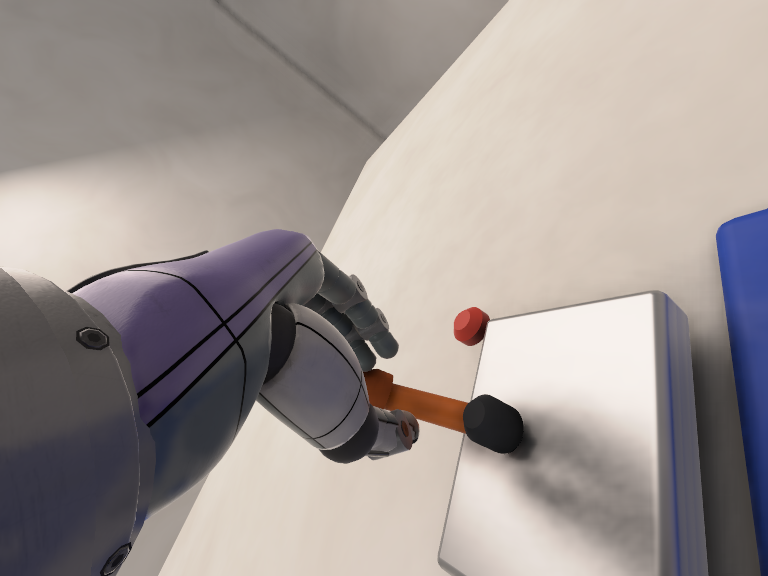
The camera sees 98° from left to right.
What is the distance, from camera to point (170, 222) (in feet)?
5.456

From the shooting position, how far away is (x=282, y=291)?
95 mm

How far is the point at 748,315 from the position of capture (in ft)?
0.439

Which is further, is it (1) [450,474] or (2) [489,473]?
(1) [450,474]

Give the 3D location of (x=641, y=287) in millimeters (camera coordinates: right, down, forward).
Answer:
(149, 0, 193)

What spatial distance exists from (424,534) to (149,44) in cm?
252.6

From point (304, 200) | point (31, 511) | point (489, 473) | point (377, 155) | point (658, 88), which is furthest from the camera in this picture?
point (304, 200)

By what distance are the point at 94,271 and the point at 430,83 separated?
6.772ft

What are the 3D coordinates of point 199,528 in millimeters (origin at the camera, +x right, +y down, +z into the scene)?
(-378, 493, 681)

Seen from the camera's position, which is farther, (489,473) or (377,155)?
(377,155)

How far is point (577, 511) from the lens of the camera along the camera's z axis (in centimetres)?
12.7

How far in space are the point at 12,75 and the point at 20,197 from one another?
57.7cm

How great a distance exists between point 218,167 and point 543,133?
191.1 cm

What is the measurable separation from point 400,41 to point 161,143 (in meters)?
1.433

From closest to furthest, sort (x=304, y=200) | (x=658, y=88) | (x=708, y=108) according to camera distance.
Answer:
(x=708, y=108) → (x=658, y=88) → (x=304, y=200)

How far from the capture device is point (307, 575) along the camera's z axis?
31.2cm

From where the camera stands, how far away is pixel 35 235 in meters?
1.391

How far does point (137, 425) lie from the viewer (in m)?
0.050

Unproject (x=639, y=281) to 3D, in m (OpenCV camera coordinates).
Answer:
(0.150, -0.004, 0.195)

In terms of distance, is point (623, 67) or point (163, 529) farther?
point (163, 529)

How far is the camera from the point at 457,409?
17.6cm

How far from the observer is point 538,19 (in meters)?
0.552

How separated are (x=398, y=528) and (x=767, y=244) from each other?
0.274m
